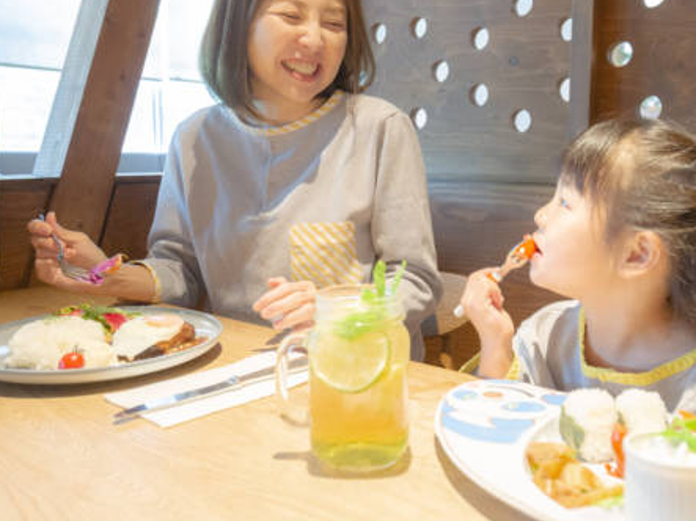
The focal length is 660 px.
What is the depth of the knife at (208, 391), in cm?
89.7
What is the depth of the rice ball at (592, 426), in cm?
68.9
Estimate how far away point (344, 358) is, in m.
0.678
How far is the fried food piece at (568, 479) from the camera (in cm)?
62.2
